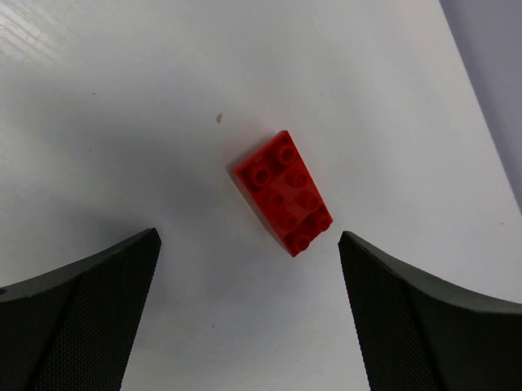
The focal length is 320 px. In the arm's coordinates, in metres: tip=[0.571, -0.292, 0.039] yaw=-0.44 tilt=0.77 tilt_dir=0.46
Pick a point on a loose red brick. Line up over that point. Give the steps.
Loose red brick: pixel (284, 193)
Going straight down, the gripper lands at: (227, 220)
Offset right in the picture ~ 0.022 m
Offset up in the picture ~ 0.017 m
Picture right, in the arm's axes = (cos(yaw), sin(yaw)) = (cos(-0.44), sin(-0.44)) = (0.905, -0.426)
Picture up, in the arm's axes = (-sin(yaw), cos(yaw)) = (0.426, 0.905)
Move = offset right * picture right + offset up * picture up = 0.022 * (0.905, -0.426) + 0.017 * (0.426, 0.905) = (0.027, 0.006) m
New position = tip + move = (0.571, -0.292) + (0.027, 0.006) = (0.598, -0.286) m
Distance to move = sqrt(0.027**2 + 0.006**2) = 0.028 m
Already lined up (within 0.02 m)? 0.028 >= 0.02, so no
